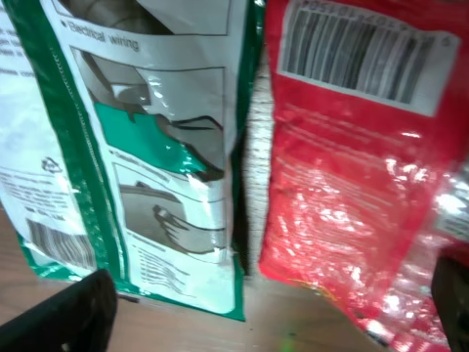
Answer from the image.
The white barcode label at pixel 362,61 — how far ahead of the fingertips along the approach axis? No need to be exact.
10 mm.
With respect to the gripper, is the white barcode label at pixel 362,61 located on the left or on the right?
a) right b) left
a
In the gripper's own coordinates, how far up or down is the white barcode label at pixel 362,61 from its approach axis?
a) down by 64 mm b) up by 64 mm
b
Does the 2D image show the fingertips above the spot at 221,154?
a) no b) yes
a
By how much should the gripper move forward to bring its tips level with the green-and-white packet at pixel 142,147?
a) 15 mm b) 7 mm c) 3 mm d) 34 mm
d
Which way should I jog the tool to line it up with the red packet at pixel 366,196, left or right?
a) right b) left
a
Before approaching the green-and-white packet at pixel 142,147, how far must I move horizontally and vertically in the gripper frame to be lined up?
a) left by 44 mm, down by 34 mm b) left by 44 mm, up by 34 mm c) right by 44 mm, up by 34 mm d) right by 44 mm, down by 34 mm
b
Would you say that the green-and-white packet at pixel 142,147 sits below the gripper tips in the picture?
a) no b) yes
a
